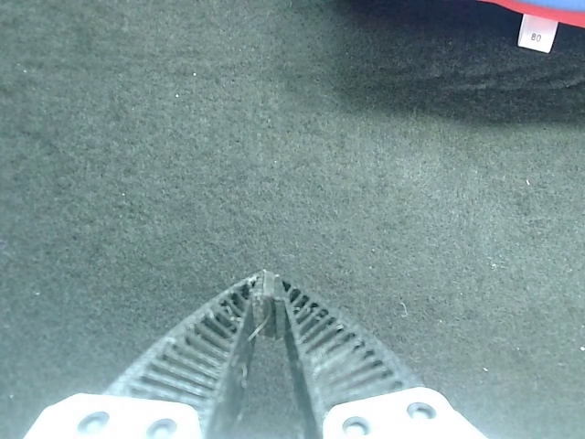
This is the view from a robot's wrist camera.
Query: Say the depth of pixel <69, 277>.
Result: 15.0 cm
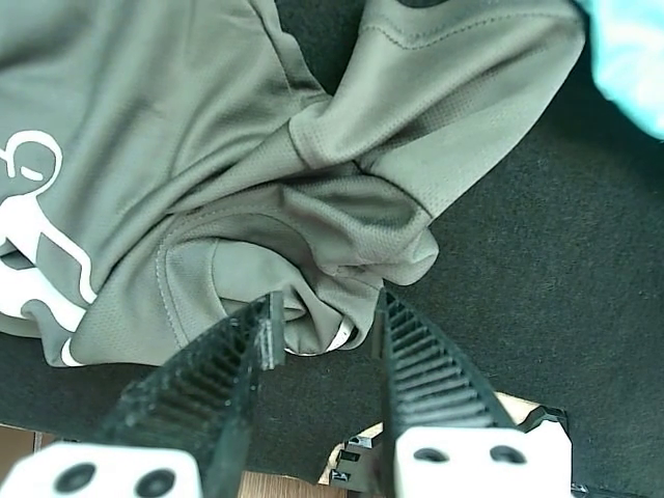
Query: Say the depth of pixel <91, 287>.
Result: 18.1 cm
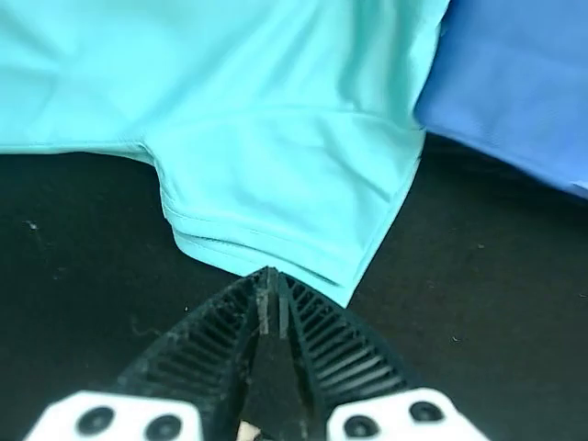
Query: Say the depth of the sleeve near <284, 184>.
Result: 23.2 cm
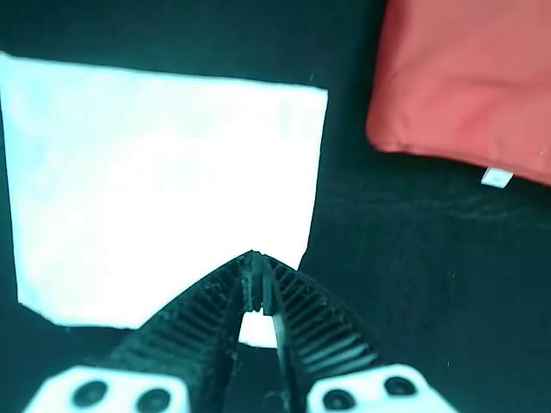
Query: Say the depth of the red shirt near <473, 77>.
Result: 19.6 cm
